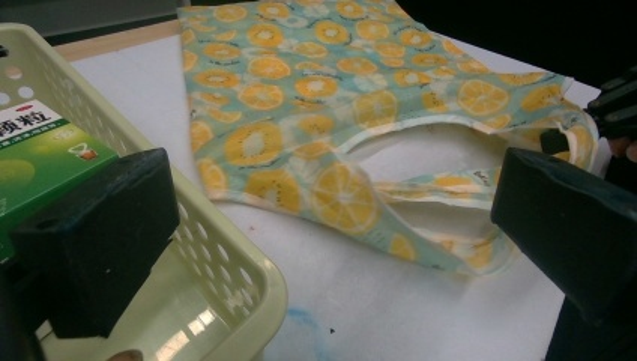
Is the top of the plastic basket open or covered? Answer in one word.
Open
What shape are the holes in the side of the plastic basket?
The holes in the basket's side are small and rounded.
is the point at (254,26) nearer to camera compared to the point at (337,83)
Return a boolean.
False
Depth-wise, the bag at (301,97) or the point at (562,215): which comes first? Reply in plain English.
The point at (562,215).
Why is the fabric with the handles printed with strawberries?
It isn't printed with strawberries; it shows yellow and orange fruit slices, such as citrus.
